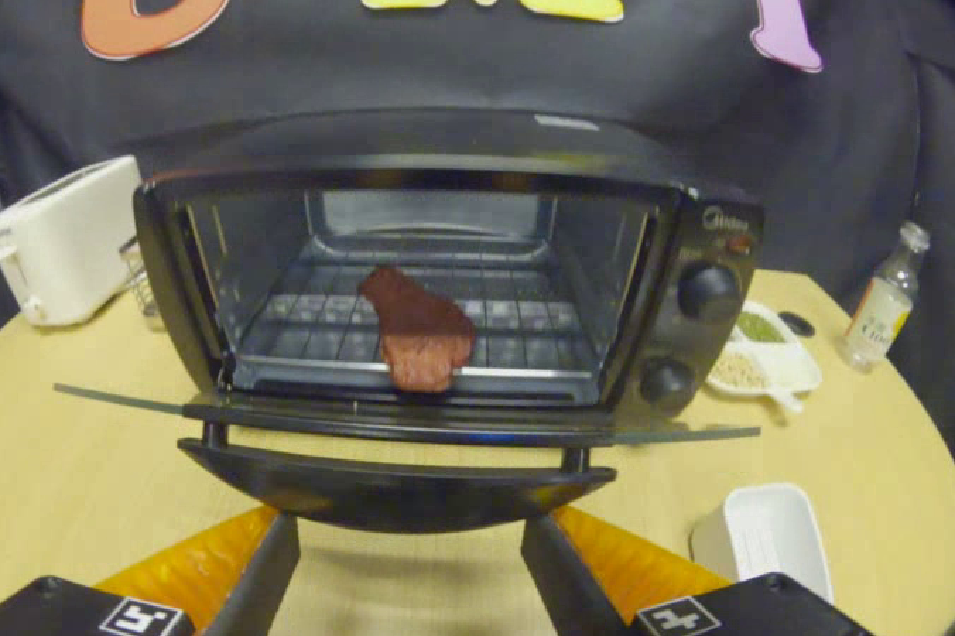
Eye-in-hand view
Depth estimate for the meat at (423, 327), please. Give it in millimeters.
I'd estimate 283mm.
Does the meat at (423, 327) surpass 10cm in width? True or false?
false
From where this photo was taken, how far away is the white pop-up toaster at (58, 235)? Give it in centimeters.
About 34.8cm.
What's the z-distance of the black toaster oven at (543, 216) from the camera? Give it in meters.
0.433m from the camera.
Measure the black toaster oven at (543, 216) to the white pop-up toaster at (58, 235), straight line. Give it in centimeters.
About 50.2cm.
